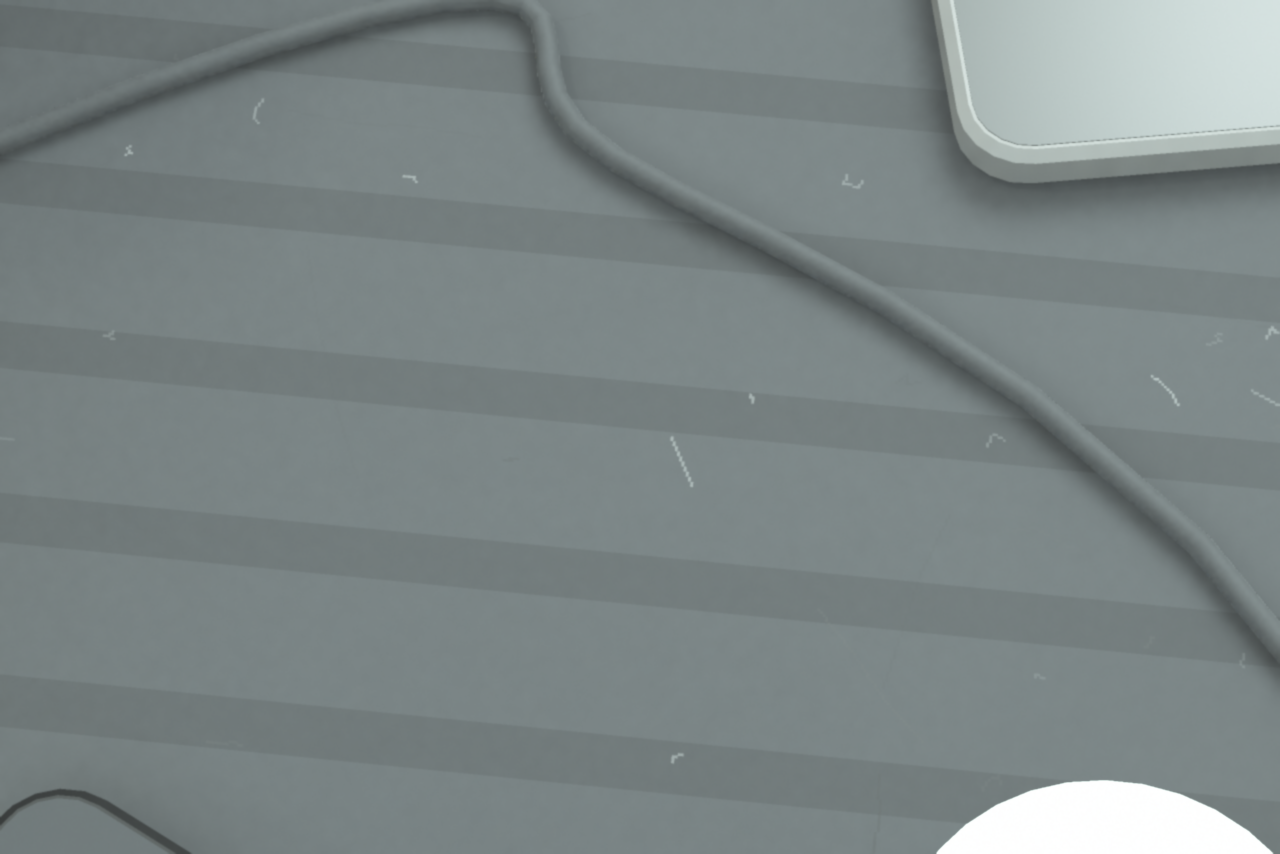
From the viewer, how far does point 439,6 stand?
0.501 metres

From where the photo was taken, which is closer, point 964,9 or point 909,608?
point 909,608

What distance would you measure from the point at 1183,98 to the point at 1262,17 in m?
0.019

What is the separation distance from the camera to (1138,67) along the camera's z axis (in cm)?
49.0

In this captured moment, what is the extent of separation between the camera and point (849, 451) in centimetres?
46.9

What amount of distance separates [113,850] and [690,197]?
0.124m

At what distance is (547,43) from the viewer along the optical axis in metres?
0.497

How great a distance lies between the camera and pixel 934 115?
496mm

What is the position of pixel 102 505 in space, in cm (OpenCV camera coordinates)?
(-7.2, 1.1, 46.4)

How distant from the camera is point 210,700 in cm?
45.1

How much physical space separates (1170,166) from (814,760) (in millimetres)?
104

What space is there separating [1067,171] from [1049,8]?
2.5cm

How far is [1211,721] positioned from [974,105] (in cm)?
9.5

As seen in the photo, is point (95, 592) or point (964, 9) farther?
point (964, 9)

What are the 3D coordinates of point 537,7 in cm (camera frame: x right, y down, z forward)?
(-1.5, -6.1, 50.0)

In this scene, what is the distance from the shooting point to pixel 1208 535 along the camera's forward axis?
460 millimetres

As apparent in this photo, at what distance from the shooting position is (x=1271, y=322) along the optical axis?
0.480m

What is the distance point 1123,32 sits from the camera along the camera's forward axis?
1.618 ft

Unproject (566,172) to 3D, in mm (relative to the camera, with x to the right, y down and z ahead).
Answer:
(-10, -36, 491)
